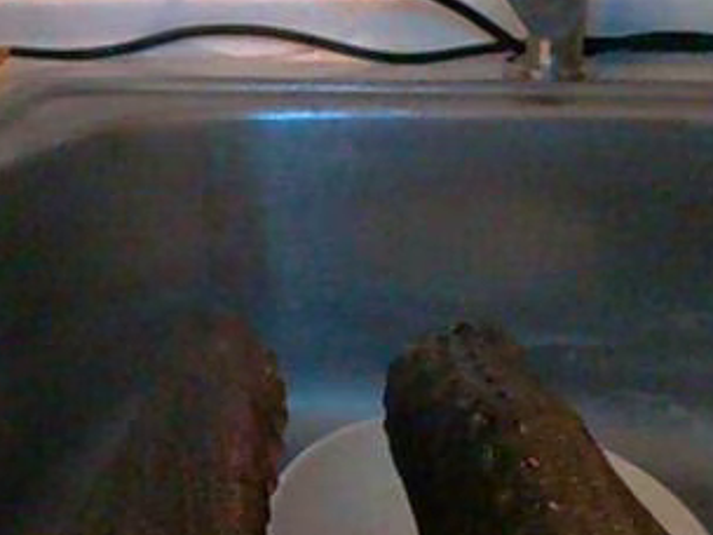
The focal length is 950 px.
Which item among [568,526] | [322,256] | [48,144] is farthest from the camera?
[322,256]

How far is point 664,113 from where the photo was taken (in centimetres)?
43.4

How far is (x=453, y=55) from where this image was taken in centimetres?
50.3

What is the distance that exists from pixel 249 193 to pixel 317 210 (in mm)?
34

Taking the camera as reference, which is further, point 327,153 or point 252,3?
point 252,3

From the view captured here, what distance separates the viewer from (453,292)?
46.3 cm

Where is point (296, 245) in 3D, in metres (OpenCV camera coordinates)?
(-0.030, -0.011, 0.456)

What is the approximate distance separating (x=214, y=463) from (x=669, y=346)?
427mm

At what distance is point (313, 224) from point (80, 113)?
12.1cm

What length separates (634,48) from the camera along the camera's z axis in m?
0.51

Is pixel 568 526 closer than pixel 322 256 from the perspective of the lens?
Yes

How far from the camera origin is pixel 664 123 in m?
0.43

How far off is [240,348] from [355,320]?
376 millimetres

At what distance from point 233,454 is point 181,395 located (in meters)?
0.01

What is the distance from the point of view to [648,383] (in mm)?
472

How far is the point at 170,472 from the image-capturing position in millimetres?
70

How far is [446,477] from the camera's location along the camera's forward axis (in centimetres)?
8.4

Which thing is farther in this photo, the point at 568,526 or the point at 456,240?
the point at 456,240

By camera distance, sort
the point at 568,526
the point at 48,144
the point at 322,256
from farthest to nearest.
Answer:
the point at 322,256 → the point at 48,144 → the point at 568,526

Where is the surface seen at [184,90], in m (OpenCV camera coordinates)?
(-0.085, -0.087, 0.453)

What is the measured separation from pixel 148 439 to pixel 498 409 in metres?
0.03

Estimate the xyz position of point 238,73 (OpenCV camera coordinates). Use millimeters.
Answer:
(-63, -101, 488)

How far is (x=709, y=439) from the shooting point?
462 mm
